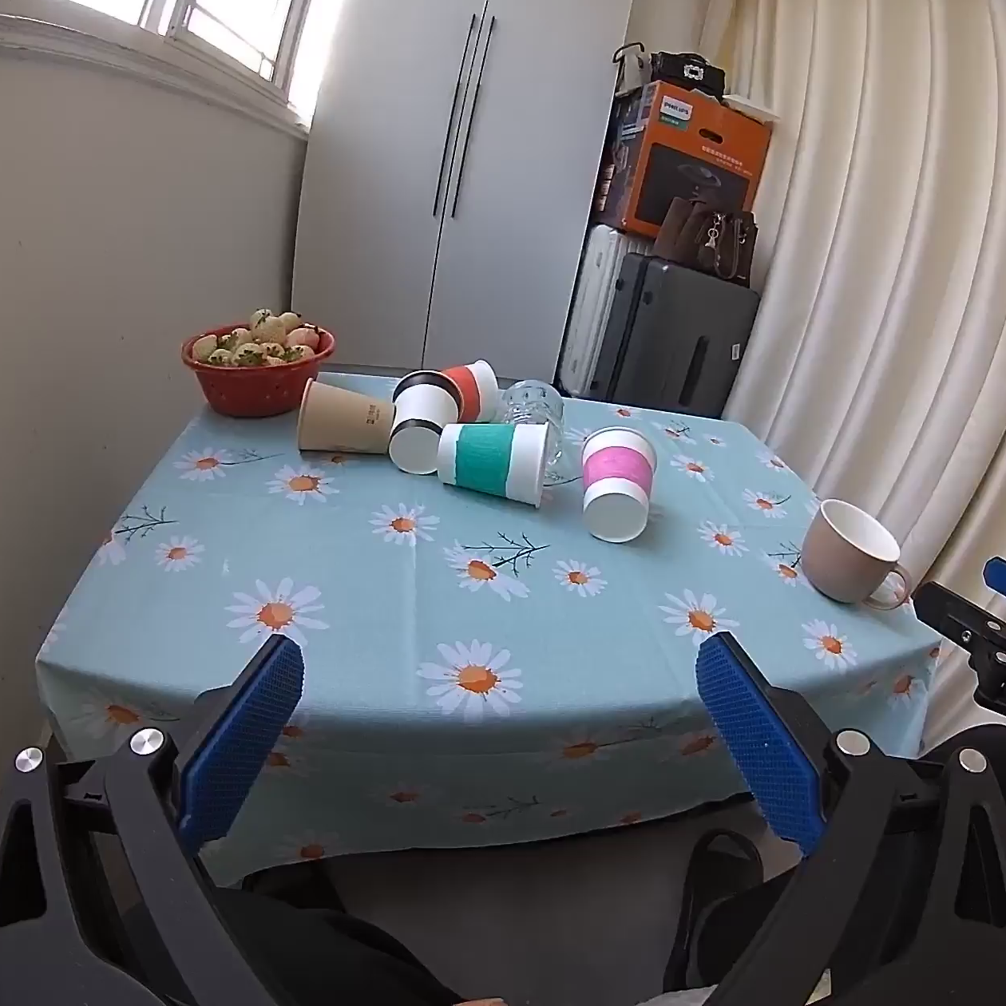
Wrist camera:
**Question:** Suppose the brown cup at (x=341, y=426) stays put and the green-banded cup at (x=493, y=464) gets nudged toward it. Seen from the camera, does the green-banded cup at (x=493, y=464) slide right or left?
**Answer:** left

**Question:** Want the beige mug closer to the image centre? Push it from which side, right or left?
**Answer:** right

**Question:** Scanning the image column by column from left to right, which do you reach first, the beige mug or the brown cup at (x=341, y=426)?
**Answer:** the brown cup

